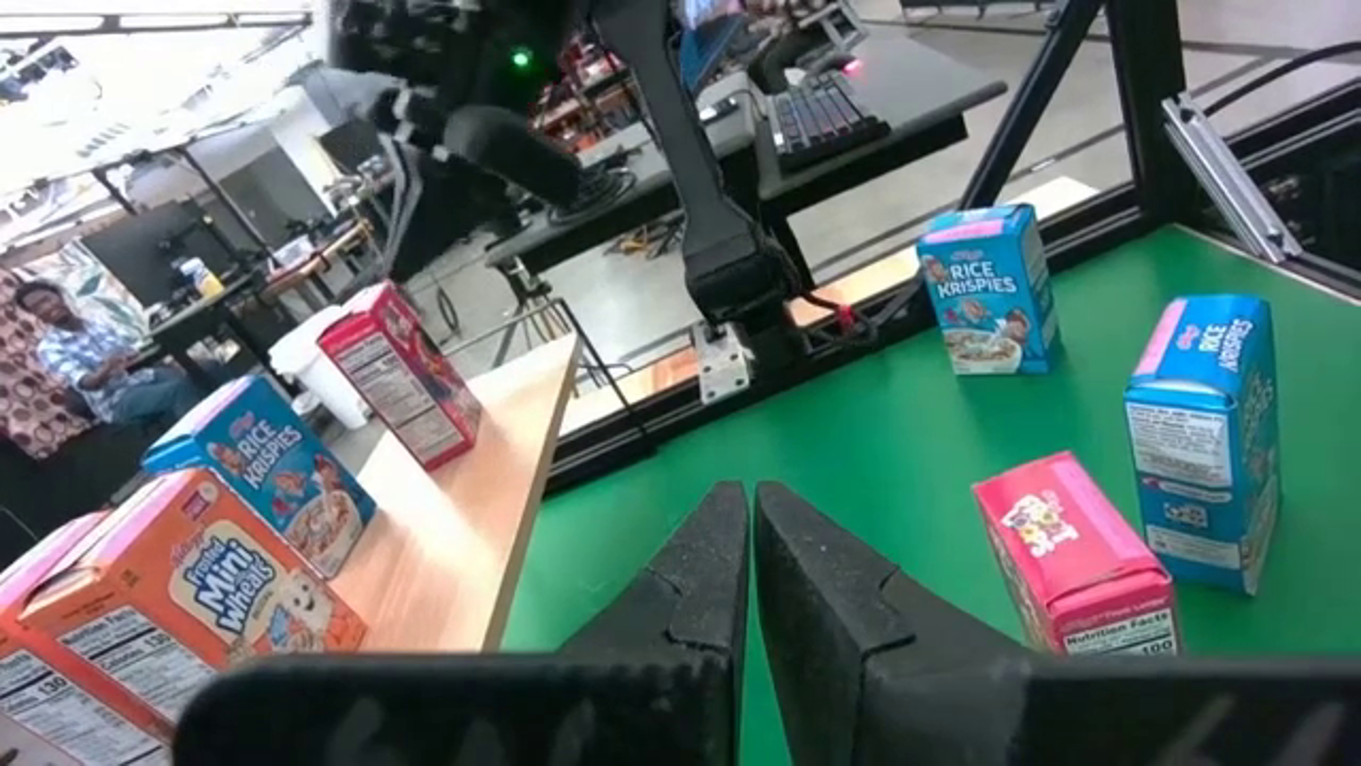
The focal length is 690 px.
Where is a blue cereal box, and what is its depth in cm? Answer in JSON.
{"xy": [1202, 384], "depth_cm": 27.7}
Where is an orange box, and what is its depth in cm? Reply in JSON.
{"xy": [181, 594], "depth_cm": 28.1}
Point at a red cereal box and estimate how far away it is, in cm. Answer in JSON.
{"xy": [1089, 584], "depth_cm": 23.4}
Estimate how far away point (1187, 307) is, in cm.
31.3
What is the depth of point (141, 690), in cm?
28.3
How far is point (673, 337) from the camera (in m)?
2.982
